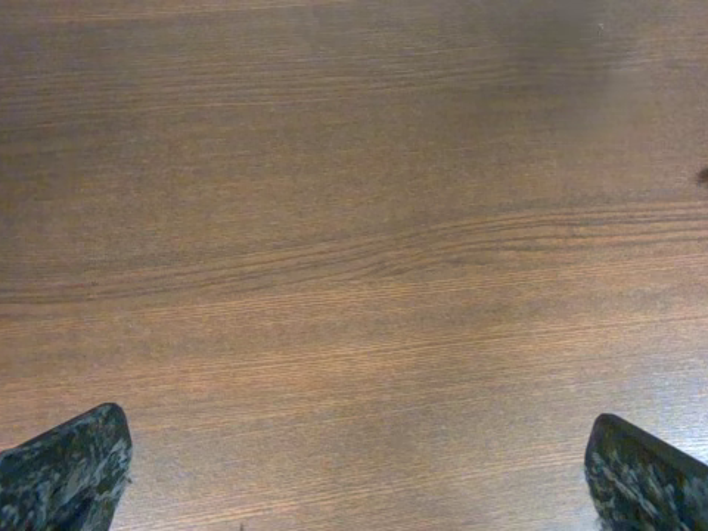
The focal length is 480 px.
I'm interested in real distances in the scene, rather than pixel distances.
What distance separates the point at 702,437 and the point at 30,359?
54.8 cm

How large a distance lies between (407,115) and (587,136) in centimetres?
16.9

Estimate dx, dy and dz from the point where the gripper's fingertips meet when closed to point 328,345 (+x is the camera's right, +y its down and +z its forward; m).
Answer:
(-0.023, 0.032, 0.298)

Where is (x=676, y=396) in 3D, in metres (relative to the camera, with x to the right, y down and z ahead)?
(0.267, 0.108, 0.385)

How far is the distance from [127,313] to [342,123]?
9.76 inches

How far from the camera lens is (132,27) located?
0.461 metres

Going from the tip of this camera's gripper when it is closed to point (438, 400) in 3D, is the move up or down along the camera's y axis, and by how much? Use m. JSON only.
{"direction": "down", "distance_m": 0.075}

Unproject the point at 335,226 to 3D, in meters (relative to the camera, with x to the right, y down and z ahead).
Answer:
(-0.016, -0.034, 0.416)

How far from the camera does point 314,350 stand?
392 mm

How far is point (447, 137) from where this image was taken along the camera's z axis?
43.6 centimetres

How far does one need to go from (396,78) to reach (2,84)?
363 mm

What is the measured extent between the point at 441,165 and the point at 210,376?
0.878 ft

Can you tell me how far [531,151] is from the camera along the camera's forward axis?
17.10 inches

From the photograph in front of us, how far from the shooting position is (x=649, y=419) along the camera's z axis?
0.381 m

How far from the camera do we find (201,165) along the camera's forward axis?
0.428 metres

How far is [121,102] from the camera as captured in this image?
1.452ft

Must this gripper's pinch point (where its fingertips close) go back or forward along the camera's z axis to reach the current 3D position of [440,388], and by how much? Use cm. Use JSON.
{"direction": "forward", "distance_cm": 29.0}

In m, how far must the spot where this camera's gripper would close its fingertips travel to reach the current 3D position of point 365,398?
0.298

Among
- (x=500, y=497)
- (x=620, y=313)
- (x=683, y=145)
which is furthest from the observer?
(x=683, y=145)

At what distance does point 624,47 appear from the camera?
18.13 inches

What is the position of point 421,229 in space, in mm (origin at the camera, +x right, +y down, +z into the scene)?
(59, -31, 416)

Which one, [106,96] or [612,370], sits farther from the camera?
[106,96]

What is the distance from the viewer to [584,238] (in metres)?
0.415

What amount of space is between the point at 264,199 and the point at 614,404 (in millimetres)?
340

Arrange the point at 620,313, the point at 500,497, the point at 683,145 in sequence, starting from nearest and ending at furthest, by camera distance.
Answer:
the point at 500,497 < the point at 620,313 < the point at 683,145

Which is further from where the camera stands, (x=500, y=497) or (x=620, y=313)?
(x=620, y=313)

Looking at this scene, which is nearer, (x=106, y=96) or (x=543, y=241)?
(x=543, y=241)
